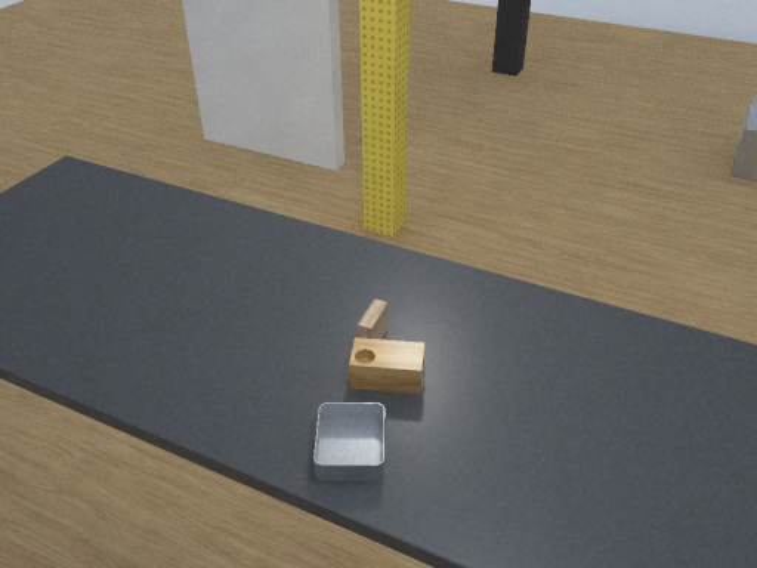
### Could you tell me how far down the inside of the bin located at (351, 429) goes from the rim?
Roughly 30 mm

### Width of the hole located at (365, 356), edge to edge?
Roughly 30 mm

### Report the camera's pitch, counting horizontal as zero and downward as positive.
Roughly 37°

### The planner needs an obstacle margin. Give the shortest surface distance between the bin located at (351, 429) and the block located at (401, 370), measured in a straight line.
Roughly 54 mm

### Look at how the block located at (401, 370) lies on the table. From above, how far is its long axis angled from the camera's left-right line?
Roughly 7°

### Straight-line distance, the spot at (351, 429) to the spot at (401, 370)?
Roughly 109 mm

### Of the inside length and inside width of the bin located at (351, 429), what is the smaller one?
Roughly 87 mm

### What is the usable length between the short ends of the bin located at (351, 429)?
Roughly 104 mm

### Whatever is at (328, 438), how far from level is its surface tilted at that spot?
Roughly 1°

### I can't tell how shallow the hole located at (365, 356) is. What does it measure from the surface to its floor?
Roughly 17 mm

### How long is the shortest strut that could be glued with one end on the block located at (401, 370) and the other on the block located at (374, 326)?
Roughly 13 mm

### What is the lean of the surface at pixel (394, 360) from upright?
Roughly 89°

